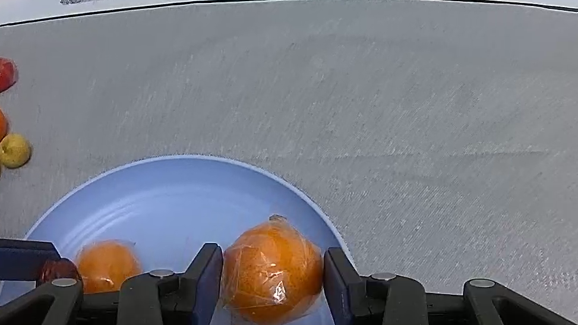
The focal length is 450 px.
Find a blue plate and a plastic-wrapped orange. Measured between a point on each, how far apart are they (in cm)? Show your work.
Blue plate: pixel (166, 205), depth ≈ 27.5 cm
Plastic-wrapped orange: pixel (272, 277), depth ≈ 13.6 cm
Offset in the image plane ≈ 6.7 cm
Depth offset = 27.5 − 13.6 = 13.9 cm
Total distance = √(offset in the image plane² + depth offset²) = √(6.7² + 13.9²) = 15.4 cm
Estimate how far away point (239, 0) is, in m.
0.442
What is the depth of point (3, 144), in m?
0.301
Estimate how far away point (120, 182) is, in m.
0.271
